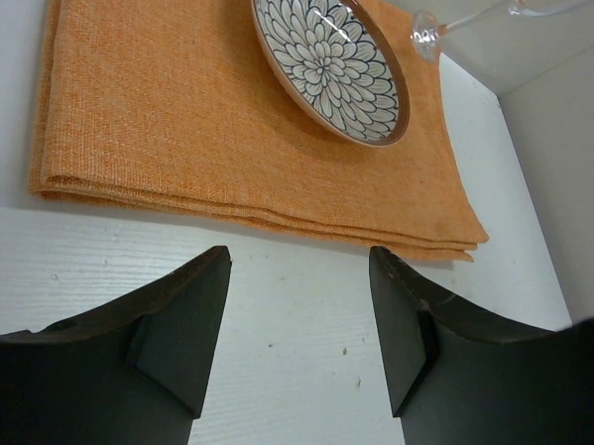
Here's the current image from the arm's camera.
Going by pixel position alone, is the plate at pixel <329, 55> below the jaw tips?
No.
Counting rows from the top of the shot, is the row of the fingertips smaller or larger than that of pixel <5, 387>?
The row number is smaller for the fingertips.
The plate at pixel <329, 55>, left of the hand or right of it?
Confirmed: right.
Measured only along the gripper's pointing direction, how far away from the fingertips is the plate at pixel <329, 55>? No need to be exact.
Estimated 30 cm.
